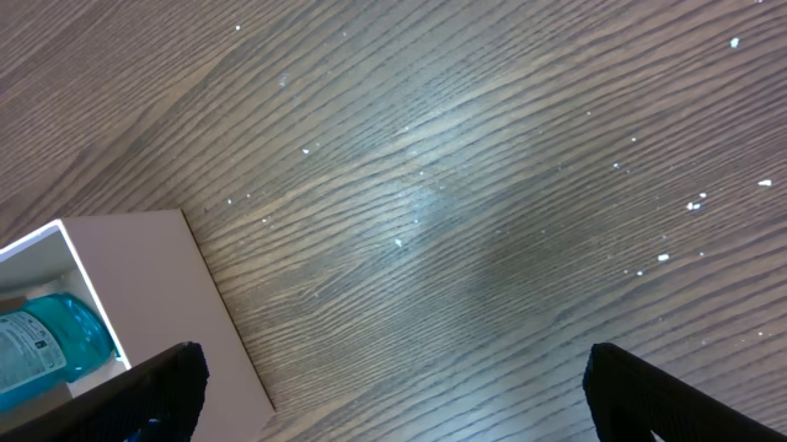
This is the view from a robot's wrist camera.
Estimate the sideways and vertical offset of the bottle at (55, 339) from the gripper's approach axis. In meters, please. 0.264 meters left; 0.144 meters down
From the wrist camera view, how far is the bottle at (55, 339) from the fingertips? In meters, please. roughly 0.345 meters
